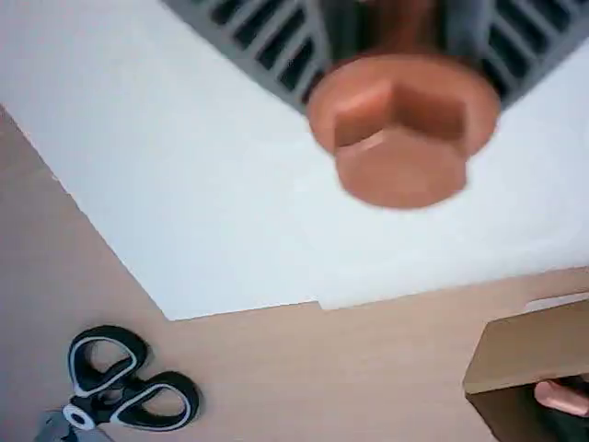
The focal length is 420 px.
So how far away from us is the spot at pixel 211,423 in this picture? 24.3 centimetres
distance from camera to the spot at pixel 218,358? 25.0 centimetres
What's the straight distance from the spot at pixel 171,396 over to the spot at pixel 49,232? 11.7 centimetres
